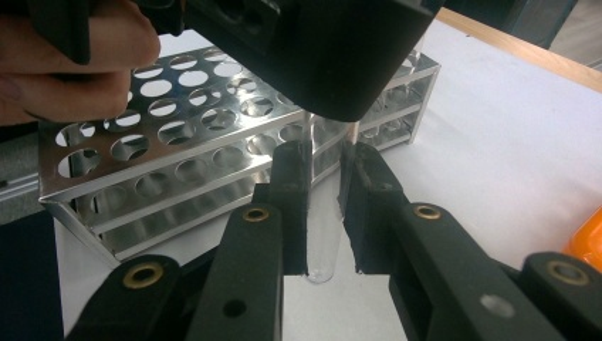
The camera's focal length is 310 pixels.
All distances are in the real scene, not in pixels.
- range point (527, 279) to point (75, 188): 167 millimetres
- distance camera to point (388, 212): 79 millimetres
- point (527, 279) depth (from camera): 59 millimetres
- distance camera to point (313, 304): 175 millimetres
